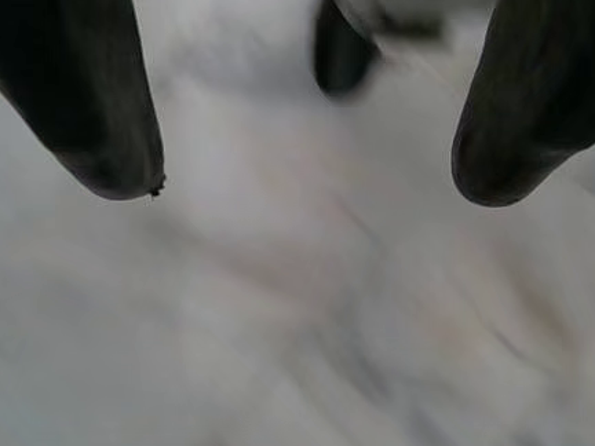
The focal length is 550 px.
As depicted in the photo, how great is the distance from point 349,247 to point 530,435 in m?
0.326

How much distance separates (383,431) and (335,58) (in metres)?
0.432

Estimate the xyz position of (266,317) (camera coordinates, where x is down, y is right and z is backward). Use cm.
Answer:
(10.6, -3.5, -63.2)

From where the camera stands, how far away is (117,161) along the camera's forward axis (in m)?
0.084

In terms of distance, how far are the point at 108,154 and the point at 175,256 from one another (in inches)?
22.07

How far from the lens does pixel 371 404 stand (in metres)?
0.648

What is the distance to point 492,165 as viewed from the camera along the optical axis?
0.091 metres

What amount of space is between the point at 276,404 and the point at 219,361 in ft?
0.271

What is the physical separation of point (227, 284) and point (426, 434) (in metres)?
0.295

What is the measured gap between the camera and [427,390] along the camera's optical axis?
649 mm

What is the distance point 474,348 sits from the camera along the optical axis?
647mm

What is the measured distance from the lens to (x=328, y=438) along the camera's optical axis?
2.134 feet

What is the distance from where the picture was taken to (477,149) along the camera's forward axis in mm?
94

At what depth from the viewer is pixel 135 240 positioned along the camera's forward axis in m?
0.627

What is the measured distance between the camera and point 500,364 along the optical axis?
65.3 centimetres

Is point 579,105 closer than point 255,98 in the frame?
Yes

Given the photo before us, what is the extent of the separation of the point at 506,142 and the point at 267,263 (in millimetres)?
551

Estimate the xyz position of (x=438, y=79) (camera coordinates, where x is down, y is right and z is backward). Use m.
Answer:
(-0.163, 0.159, -0.626)

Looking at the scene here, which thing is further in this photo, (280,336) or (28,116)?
(280,336)

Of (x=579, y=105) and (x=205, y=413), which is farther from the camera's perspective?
(x=205, y=413)

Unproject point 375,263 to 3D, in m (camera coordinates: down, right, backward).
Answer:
(0.045, 0.088, -0.630)
